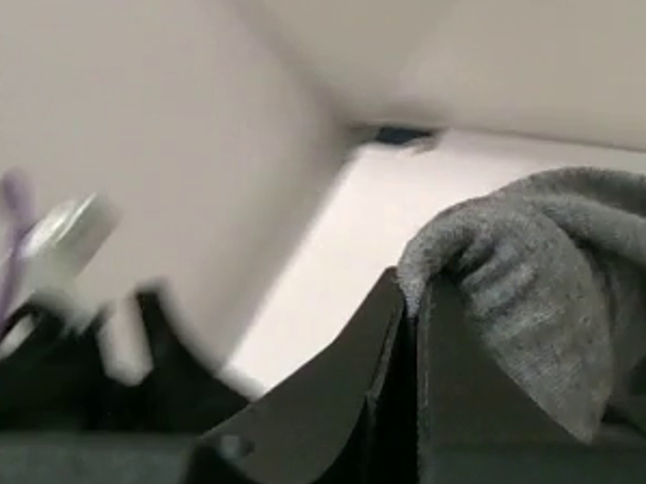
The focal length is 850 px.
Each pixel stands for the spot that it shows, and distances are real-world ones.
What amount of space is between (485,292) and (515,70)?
0.72 meters

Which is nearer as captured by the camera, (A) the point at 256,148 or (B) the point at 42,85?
(B) the point at 42,85

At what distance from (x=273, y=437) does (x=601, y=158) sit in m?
0.83

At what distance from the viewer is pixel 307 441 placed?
2.97 inches

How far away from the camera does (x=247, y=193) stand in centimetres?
107.6

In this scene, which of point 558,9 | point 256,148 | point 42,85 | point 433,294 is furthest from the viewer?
point 256,148

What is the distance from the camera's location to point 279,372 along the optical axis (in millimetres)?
968

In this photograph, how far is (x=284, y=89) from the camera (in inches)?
42.71

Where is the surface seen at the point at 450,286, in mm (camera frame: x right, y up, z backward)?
(20, -7, -129)

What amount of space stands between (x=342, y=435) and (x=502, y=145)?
899 mm

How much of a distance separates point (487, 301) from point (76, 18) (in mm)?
846

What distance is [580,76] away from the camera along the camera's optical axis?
0.76m

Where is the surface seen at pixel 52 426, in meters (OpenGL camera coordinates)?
(-0.141, -0.097, -0.483)

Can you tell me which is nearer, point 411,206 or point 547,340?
point 547,340

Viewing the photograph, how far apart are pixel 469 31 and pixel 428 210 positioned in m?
0.24

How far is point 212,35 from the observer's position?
1002mm

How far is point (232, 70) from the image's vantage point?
102.9 centimetres

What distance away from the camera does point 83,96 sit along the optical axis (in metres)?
0.92

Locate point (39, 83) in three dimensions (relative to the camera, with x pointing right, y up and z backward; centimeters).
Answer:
(-27.9, 15.9, -88.4)

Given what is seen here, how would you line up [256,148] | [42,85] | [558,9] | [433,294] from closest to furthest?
1. [433,294]
2. [558,9]
3. [42,85]
4. [256,148]

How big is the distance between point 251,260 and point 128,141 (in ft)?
0.75

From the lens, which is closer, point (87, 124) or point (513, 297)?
point (513, 297)

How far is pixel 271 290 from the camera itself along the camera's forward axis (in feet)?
3.44
